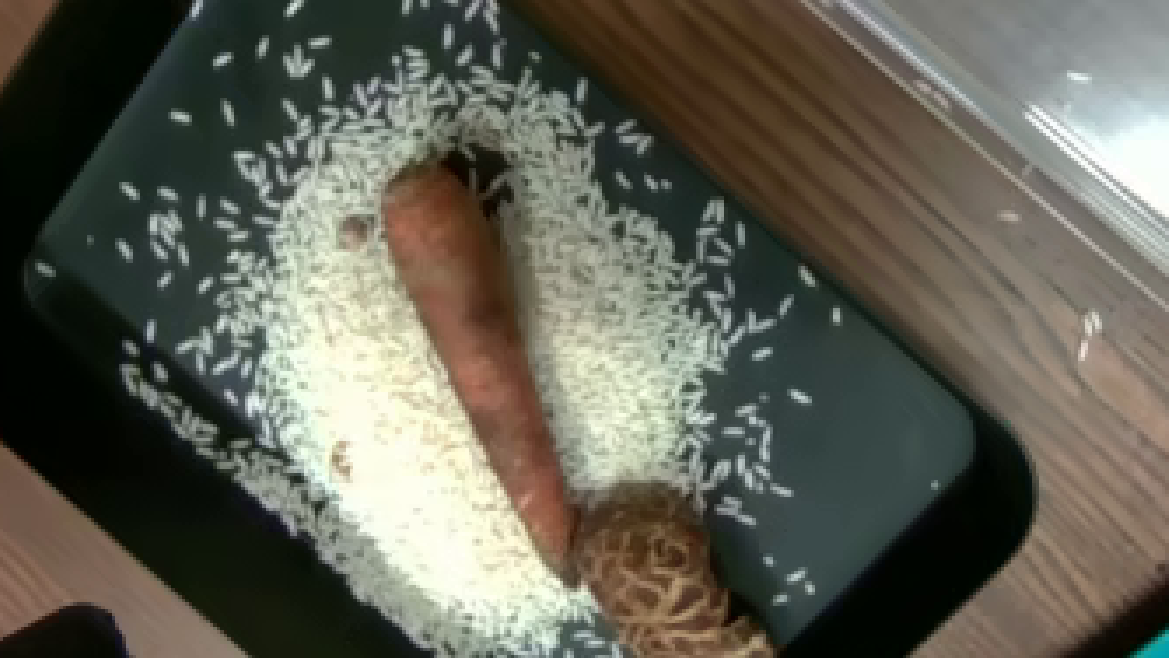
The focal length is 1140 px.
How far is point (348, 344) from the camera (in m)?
0.329
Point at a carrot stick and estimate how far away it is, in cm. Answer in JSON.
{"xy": [446, 250], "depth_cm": 29.8}
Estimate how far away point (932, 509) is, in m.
0.316
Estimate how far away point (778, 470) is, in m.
0.320
